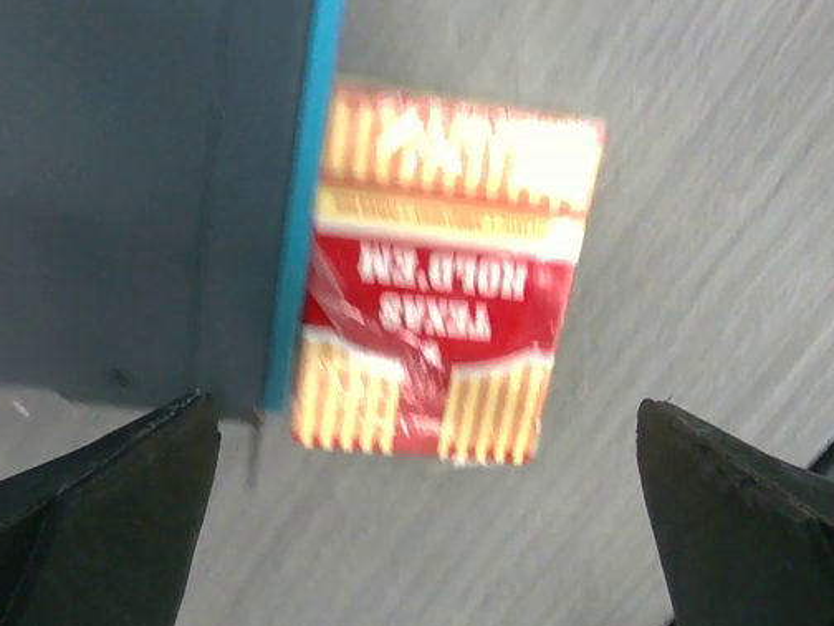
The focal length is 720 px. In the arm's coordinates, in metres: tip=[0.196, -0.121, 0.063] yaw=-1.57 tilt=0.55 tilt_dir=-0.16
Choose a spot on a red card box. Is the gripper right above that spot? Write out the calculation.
Red card box: pixel (447, 277)
Where the gripper would land: (414, 353)
Gap right in the picture: about 0.008 m
Gap up in the picture: about 0.020 m
Picture right, in the arm's axes = (cos(yaw), sin(yaw)) = (cos(-1.57), sin(-1.57)) = (0.001, -1.000)
Picture up, in the arm's axes = (-sin(yaw), cos(yaw)) = (1.000, 0.001)
Move = gap right * picture right + gap up * picture up = 0.008 * (0.001, -1.000) + 0.020 * (1.000, 0.001) = (0.020, -0.008) m
Goal = tip + move = (0.196, -0.121) + (0.020, -0.008) = (0.216, -0.129) m
Distance to move = sqrt(0.020^2 + (-0.008)^2) = 0.022 m
Lined up (within 0.02 m)? 0.022 >= 0.02, so no
